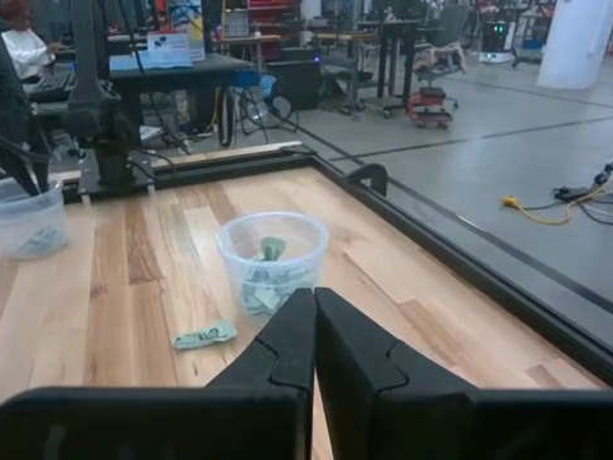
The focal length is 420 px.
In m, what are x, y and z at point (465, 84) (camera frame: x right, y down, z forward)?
(1.964, -1.803, 5.309)

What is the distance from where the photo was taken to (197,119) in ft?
10.840

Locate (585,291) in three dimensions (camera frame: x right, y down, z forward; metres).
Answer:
(1.246, 0.278, 1.948)

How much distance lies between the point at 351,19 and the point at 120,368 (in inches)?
198.19

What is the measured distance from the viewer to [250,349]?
0.071 metres

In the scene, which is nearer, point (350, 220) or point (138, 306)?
point (138, 306)

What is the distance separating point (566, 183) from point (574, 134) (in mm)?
1351

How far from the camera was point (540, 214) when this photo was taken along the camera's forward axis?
2634 millimetres

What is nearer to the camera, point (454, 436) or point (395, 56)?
point (454, 436)

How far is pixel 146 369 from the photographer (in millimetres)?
353

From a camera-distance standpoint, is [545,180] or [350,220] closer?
[350,220]

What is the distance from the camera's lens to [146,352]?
37.3cm

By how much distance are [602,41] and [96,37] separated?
5619 mm

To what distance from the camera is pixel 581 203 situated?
2.769m

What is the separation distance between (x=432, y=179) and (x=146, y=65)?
93.30 inches

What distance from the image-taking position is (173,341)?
38.6cm

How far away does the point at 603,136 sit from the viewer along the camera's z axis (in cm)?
398.9
